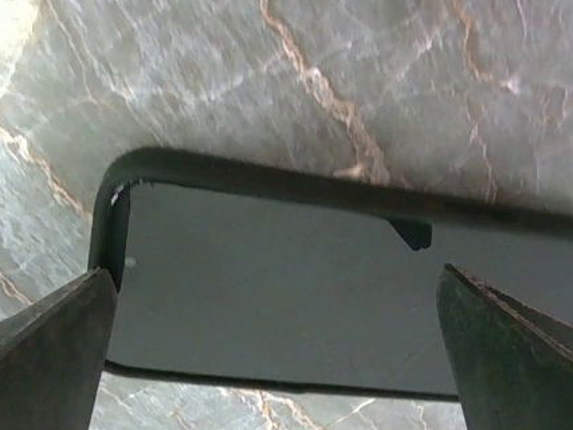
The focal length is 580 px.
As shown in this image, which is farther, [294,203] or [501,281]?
[501,281]

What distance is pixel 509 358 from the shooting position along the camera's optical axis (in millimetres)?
104

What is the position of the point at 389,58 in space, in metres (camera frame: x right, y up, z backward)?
(0.025, 0.038, -0.140)

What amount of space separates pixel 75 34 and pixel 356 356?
123 mm

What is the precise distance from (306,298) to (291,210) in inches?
1.26

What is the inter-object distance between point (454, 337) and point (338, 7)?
8.1 cm

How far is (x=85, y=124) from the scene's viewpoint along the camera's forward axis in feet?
0.456

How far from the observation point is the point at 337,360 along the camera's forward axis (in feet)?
0.602

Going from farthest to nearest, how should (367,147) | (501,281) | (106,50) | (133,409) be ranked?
(133,409)
(501,281)
(367,147)
(106,50)

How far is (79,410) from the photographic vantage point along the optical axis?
0.409 feet

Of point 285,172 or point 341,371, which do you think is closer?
point 285,172

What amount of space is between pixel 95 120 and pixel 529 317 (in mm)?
105

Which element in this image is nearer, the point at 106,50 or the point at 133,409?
the point at 106,50

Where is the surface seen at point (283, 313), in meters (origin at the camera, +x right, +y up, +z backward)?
(-0.001, -0.029, -0.169)

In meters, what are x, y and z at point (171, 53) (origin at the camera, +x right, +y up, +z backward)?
(-0.026, 0.037, -0.132)

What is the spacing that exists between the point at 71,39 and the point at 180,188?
0.041 m

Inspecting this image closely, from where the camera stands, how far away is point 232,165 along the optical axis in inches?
5.71

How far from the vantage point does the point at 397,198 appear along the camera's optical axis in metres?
0.154

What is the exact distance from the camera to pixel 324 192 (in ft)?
0.487

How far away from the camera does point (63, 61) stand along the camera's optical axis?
0.426ft

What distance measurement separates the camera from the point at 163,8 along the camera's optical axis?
12.6 cm

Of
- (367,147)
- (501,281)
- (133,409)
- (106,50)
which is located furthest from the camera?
(133,409)

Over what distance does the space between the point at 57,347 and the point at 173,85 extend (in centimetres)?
6.4
